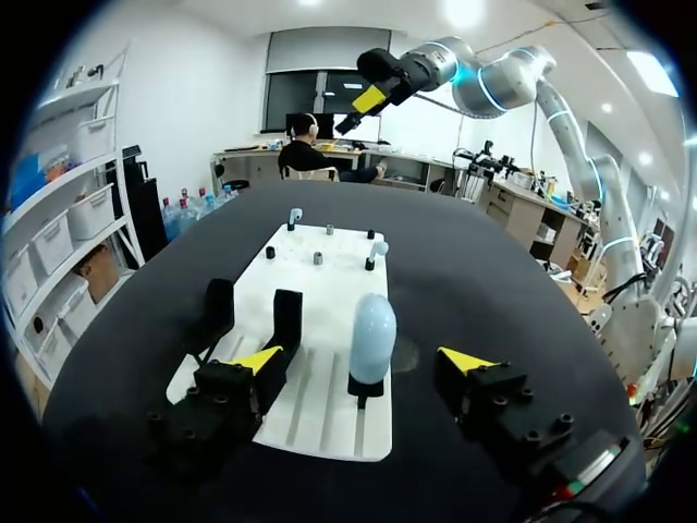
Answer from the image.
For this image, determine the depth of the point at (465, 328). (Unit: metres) 0.207 metres.
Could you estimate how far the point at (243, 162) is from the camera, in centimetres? 251.5 centimetres.
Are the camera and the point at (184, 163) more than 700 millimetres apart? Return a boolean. True
